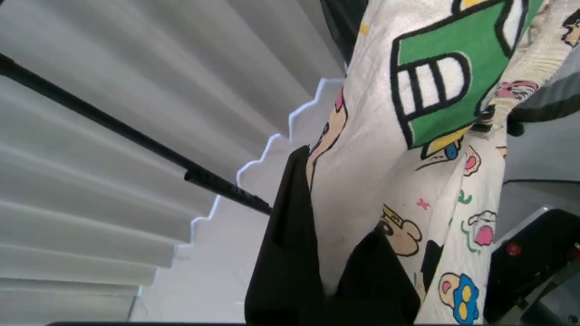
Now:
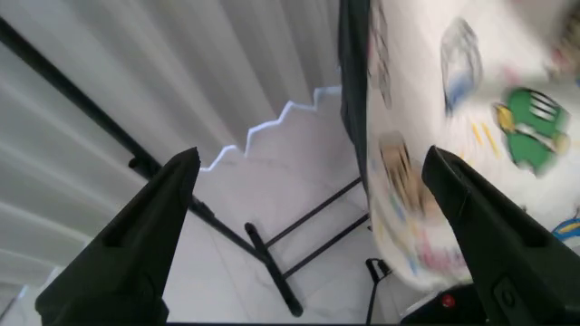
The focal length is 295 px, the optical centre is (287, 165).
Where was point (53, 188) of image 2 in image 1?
[138, 205]
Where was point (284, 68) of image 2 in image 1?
[307, 48]
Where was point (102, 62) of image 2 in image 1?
[147, 90]
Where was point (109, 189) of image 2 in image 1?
[181, 197]
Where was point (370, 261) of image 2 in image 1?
hidden
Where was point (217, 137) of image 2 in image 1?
[262, 130]
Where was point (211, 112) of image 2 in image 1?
[250, 109]
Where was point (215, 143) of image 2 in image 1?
[261, 136]
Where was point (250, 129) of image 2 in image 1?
[290, 115]
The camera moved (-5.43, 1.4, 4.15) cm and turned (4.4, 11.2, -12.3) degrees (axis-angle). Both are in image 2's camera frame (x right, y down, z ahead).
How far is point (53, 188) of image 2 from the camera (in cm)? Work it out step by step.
Match in image 1: (138, 205)
Lens distortion: small
Corrected for the turn = (138, 205) rotated by (-4.4, -11.2, 12.3) degrees = (46, 191)
Shift in x = 46 − 53 = -7 px, too small to triangulate
Depth by eye ≈ 112.7 cm
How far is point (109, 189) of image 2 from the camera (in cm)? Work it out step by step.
Match in image 1: (181, 197)
Lens distortion: small
Corrected for the turn = (181, 197) rotated by (-4.4, -11.2, 12.3) degrees = (101, 192)
Shift in x = 101 − 109 = -8 px, too small to triangulate
Depth by eye ≈ 125.5 cm
